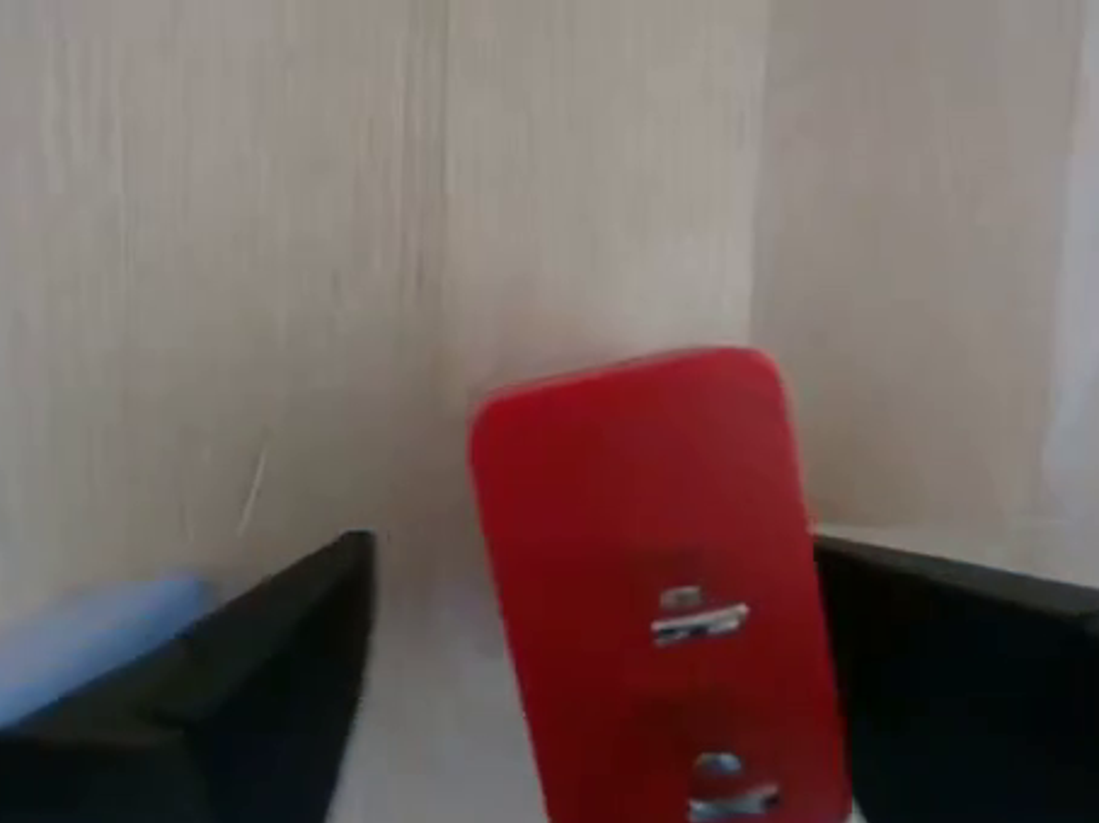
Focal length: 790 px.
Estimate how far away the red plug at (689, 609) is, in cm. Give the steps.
Real size: about 2.9 cm
Opposite edges: (509, 647), (819, 583)
Apparent size = sqrt((819 - 509)^2 + (647 - 583)^2) = 317 px
Distance from the camera = focal length * real size / apparent size = 790 * 2.9 / 317 = 7.2 cm
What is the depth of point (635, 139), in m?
0.12
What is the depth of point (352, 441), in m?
0.12
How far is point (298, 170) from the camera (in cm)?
11.7
